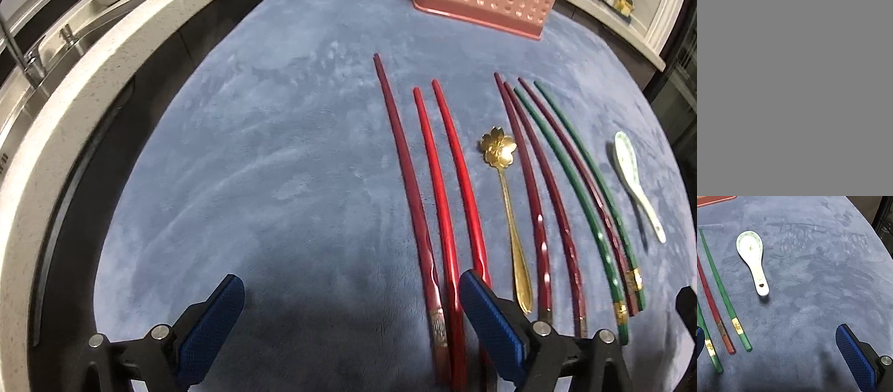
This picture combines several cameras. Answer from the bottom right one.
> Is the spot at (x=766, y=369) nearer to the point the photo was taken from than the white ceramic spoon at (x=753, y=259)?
Yes.
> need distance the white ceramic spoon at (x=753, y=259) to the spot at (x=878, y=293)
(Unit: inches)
About 7.3in.
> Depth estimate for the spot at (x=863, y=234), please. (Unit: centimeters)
About 29.1cm.
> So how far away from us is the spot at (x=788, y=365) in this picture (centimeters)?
About 15.5cm.
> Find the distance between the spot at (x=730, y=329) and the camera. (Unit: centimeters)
About 16.7cm.
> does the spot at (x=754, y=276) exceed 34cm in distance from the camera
No.
